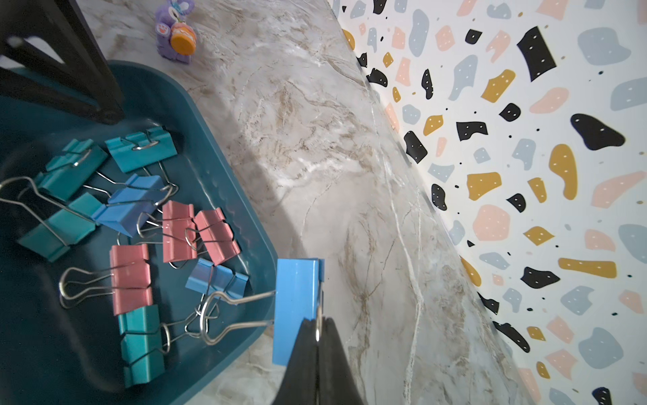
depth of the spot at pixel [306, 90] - 0.367 metres
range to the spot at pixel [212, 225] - 0.229 metres
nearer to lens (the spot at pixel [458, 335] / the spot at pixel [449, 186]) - The spot at pixel [458, 335]
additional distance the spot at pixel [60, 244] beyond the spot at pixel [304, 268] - 0.066 metres
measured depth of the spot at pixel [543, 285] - 0.339 metres
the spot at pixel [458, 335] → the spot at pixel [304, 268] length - 0.351 metres
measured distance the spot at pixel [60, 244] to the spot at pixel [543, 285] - 0.574 metres
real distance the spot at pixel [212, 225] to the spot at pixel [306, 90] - 0.250 metres
